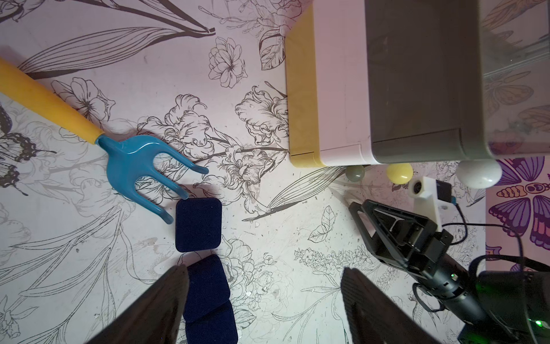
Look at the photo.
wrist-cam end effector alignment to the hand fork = 15.2 cm to the left and 0.2 cm up
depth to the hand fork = 22.0 cm
